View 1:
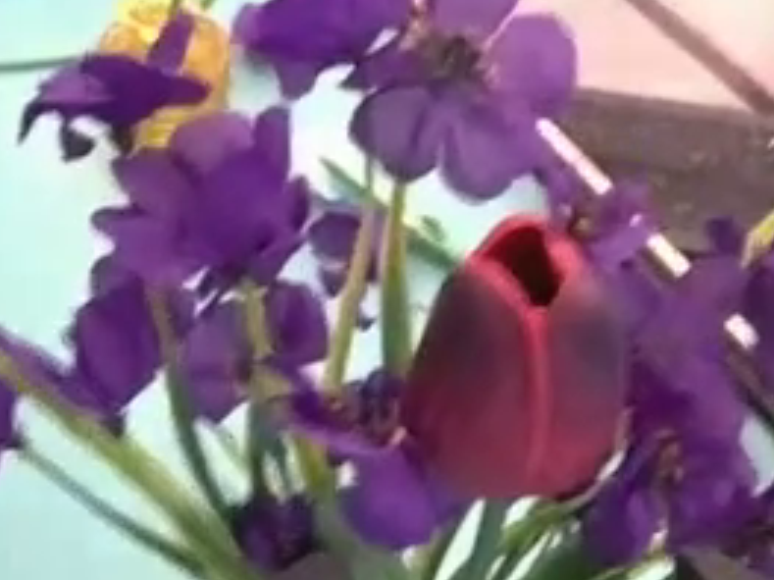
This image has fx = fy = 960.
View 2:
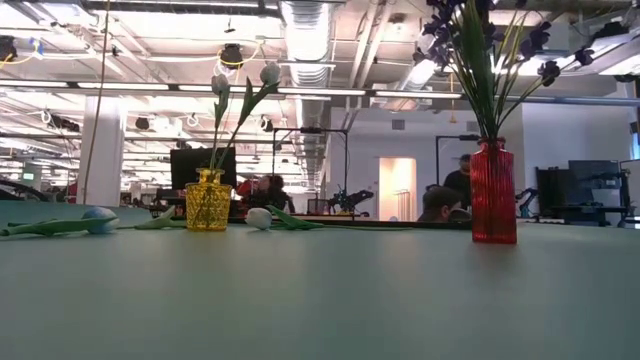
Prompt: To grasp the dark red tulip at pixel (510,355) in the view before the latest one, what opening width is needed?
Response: 32 millimetres

